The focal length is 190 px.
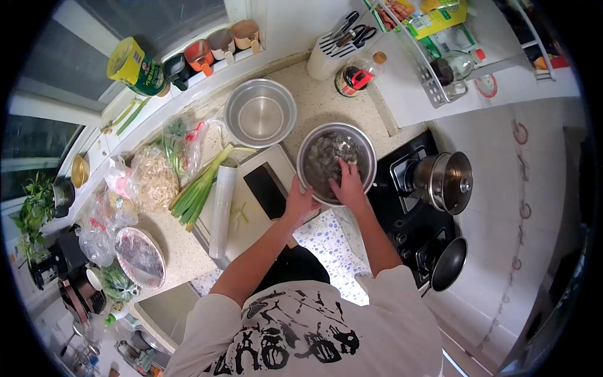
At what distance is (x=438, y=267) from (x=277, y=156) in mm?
933

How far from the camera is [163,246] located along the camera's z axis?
1.967 ft

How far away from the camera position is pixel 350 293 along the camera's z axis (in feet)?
5.219

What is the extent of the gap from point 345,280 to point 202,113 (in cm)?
168.2

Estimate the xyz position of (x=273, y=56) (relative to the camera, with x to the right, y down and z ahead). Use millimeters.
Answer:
(-74, -416, 533)

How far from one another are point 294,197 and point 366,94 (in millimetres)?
496

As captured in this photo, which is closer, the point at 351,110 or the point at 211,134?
the point at 211,134

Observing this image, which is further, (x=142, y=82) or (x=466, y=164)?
(x=466, y=164)

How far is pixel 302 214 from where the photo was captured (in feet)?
1.645

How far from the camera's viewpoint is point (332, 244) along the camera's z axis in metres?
1.530

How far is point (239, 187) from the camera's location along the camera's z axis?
0.609m

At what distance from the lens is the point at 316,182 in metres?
0.606

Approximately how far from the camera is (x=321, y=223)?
4.983ft

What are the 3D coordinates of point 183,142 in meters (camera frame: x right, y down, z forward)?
(-0.348, -0.128, 0.518)

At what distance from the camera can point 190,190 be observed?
564mm

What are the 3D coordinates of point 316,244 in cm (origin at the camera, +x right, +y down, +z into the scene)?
(16.2, 48.8, 151.1)

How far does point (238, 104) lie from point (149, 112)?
29.3cm

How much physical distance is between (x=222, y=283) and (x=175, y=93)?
1.739 feet

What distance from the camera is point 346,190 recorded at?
1.795ft

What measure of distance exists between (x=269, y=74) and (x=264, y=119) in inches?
6.76
